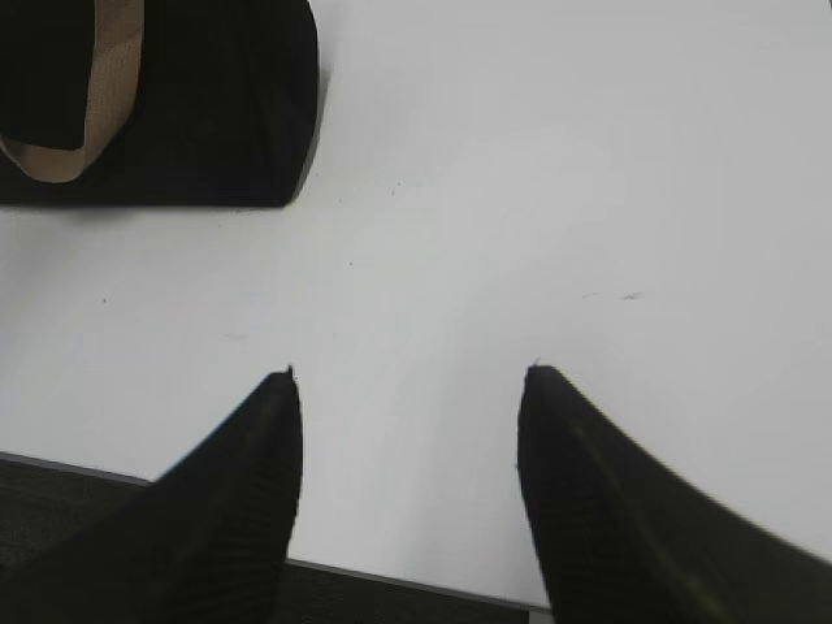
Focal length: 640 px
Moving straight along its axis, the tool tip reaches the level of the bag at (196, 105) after 27.2 cm.
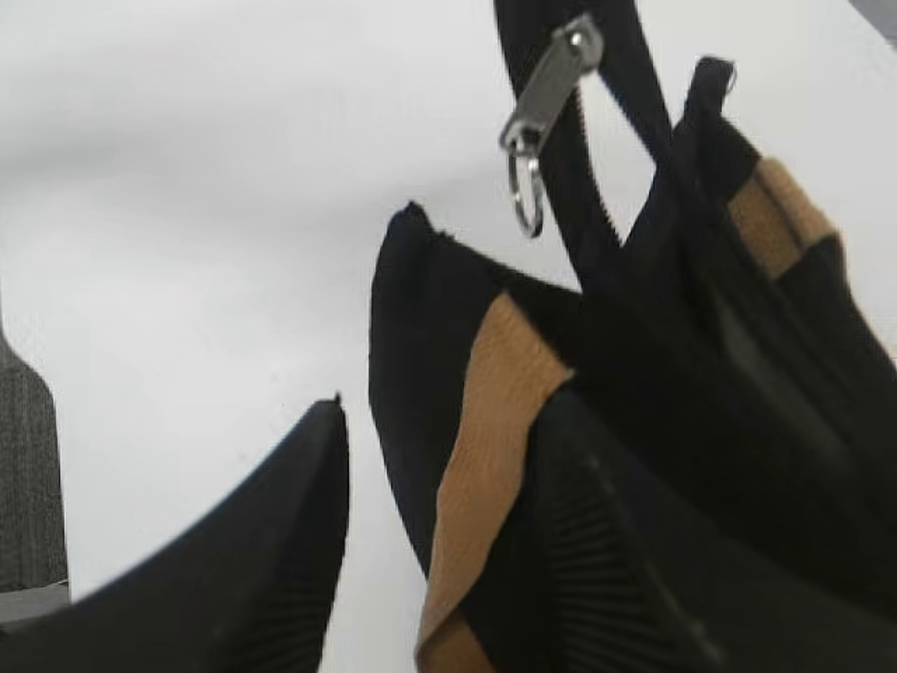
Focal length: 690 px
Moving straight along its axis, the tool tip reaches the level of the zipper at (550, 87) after 5.1 cm.
